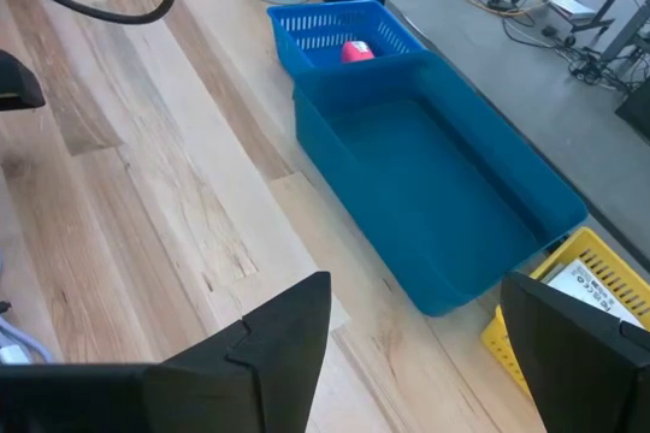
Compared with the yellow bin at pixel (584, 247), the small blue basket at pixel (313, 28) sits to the left in the photo.
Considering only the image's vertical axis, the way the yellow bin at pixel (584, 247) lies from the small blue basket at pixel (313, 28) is down.
